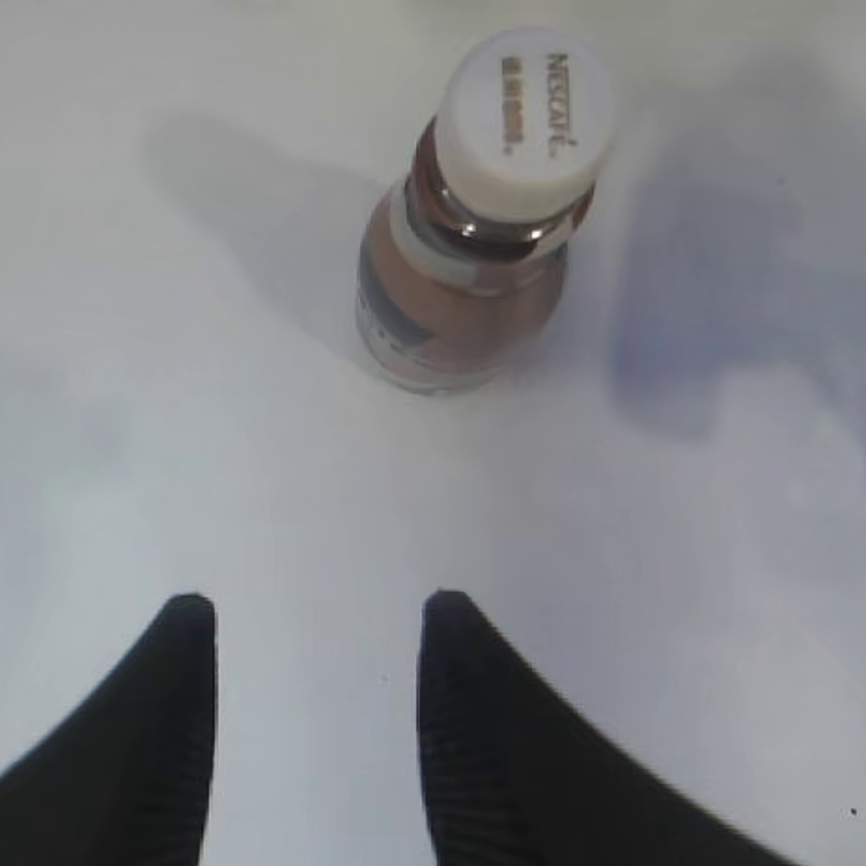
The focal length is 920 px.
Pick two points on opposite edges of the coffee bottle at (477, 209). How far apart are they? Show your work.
Real size ≈ 4.0 cm
Opposite edges: (400, 183), (570, 241)
Size in the image = sqrt((570 - 400)^2 + (241 - 183)^2) = 180 px
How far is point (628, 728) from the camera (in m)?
0.307
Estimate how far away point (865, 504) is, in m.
0.313
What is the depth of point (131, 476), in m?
0.326
